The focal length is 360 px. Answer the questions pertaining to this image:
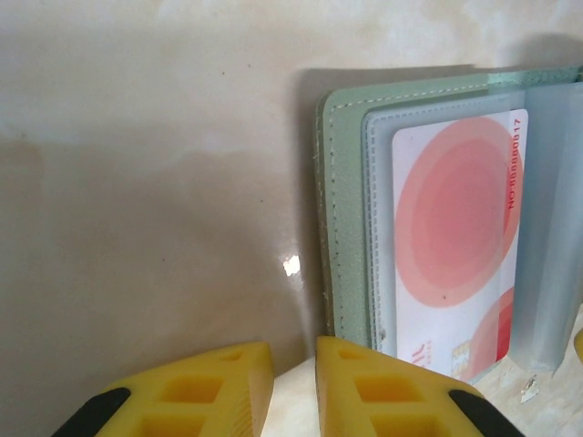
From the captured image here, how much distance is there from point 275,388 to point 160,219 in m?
0.055

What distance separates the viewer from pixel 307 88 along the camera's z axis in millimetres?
78

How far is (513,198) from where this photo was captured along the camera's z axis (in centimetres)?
10.7

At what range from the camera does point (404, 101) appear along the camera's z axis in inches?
3.34

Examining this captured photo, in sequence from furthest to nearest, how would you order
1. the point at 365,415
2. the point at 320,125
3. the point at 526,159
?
the point at 526,159, the point at 320,125, the point at 365,415

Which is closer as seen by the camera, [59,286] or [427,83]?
[59,286]

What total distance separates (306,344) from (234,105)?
0.063 m

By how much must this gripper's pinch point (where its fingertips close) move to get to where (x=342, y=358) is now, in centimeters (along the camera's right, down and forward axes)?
(1.1, -0.5, -1.7)

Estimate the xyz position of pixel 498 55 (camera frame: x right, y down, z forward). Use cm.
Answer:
(6.2, -4.8, 10.2)

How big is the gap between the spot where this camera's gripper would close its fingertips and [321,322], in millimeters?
12

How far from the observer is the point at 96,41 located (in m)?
0.058

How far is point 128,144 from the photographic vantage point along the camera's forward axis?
6.4cm

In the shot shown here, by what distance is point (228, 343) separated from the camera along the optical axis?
0.276 ft

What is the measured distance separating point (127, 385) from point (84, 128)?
0.046m

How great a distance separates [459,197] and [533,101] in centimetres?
3.9

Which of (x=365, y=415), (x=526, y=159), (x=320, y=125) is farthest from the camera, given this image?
(x=526, y=159)

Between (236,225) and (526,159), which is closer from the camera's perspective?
(236,225)

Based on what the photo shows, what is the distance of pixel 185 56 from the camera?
65 millimetres

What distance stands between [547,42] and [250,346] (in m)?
0.128

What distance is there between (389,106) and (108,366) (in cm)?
8.3

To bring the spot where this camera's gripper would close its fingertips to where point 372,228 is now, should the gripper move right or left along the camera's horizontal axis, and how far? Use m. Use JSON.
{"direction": "right", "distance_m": 0.020}

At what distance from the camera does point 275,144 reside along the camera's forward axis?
3.04 inches

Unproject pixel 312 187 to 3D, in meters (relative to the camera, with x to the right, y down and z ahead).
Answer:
(0.006, -0.008, 0.084)

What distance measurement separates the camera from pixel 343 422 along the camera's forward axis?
5.6 centimetres

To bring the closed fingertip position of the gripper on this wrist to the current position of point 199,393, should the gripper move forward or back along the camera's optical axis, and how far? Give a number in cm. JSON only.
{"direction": "back", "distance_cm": 2.3}

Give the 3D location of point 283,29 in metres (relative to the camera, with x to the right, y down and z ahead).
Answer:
(0.000, -0.039, 0.072)

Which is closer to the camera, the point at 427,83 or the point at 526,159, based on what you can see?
the point at 427,83
